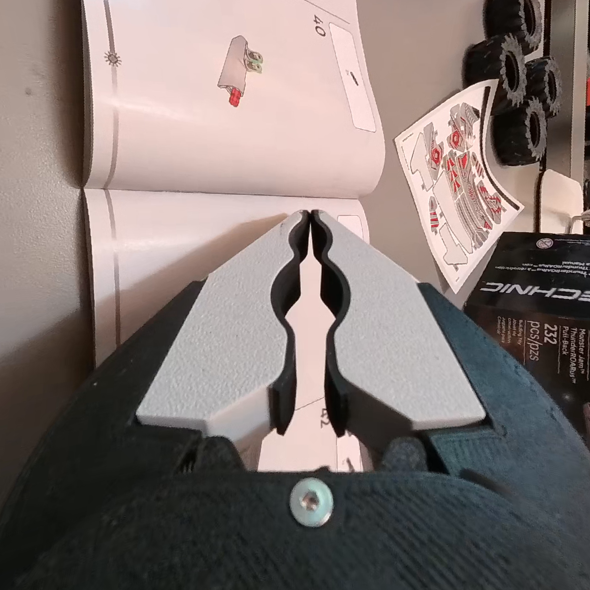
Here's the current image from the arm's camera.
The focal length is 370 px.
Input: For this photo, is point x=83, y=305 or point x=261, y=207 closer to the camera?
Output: I'd say point x=83, y=305.
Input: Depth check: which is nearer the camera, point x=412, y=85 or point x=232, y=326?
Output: That's point x=232, y=326.
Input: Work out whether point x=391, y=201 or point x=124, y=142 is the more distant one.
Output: Looks like point x=391, y=201.
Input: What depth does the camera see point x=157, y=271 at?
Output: I'd estimate 128 mm.
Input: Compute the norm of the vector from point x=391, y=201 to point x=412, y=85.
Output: 76 mm or so.
